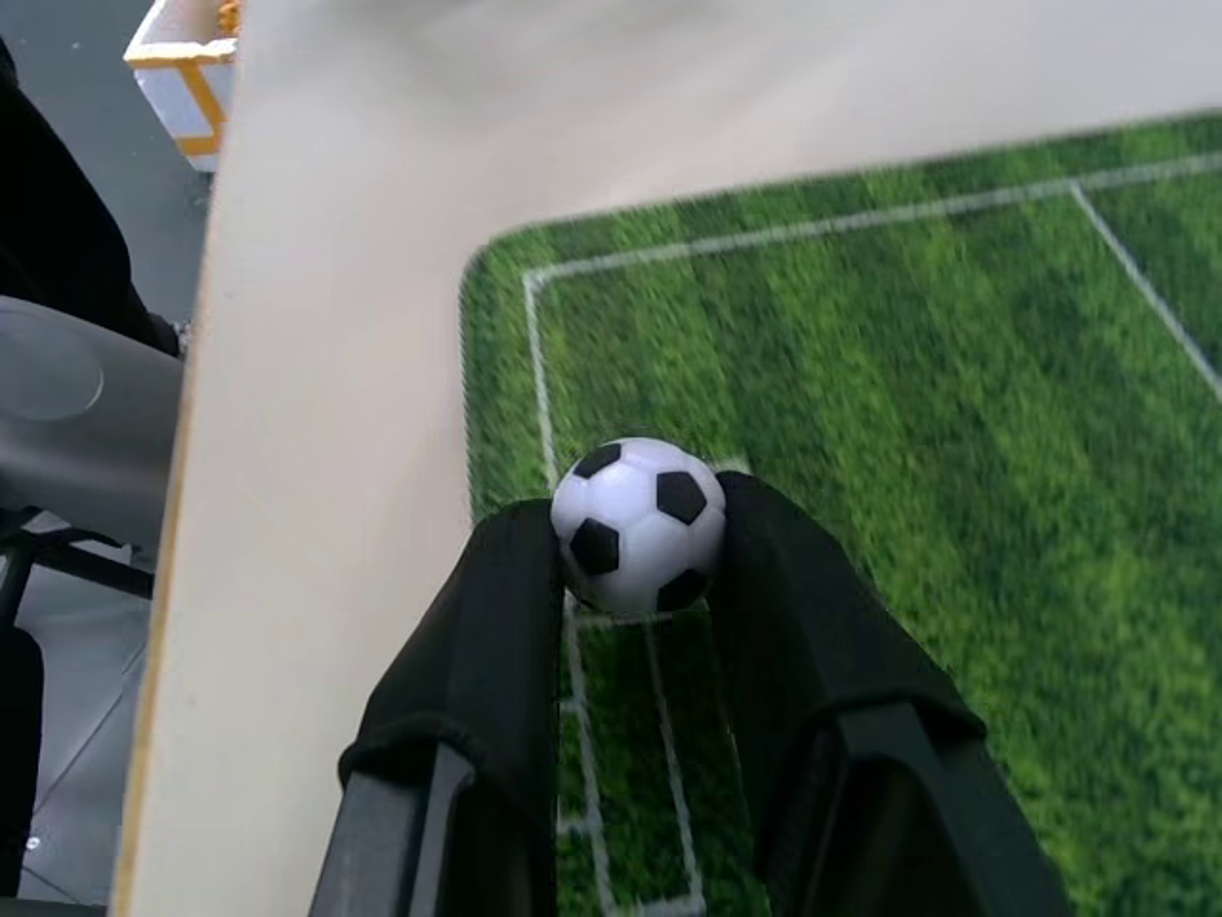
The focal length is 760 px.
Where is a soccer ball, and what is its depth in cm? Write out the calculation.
Pixel: (638, 507)
Edges: (638, 438), (638, 614)
Size in pixels = 614 - 438 = 176 px
Physical size ~ 2.0 cm
Depth = focal length * physical size / size in pixels = 760 * 2.0 / 176 = 8.6 cm
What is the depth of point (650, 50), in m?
0.178
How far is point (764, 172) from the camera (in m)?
0.148
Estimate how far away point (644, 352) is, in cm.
12.5
